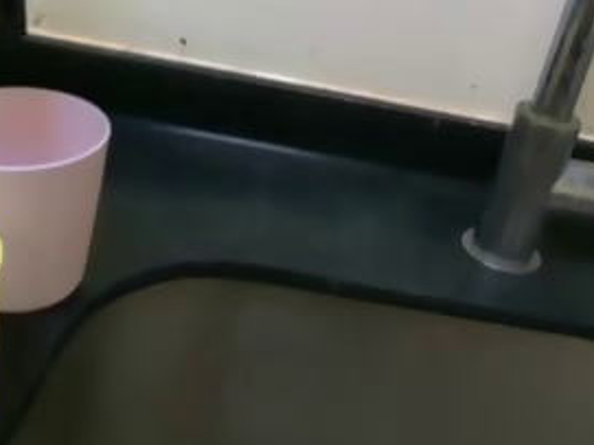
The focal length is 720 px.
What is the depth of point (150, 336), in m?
0.37
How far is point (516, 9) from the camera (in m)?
0.49
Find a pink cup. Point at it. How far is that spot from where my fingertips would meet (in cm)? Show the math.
Where the fingertips would meet: at (325, 376), depth ≈ 9.9 cm
Pink cup: at (12, 139), depth ≈ 33.4 cm
Ahead = object depth - fingertip depth = 33.4 - 9.9 = 23.5 cm
Right of the fingertips ≈ -14.5 cm
Down from the fingertips ≈ -3.8 cm
Straight-line distance = sqrt(ahead^2 + right^2 + down^2) = sqrt(23.5^2 + (-14.5)^2 + (-3.8)^2) = 27.9 cm
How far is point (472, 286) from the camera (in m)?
0.41
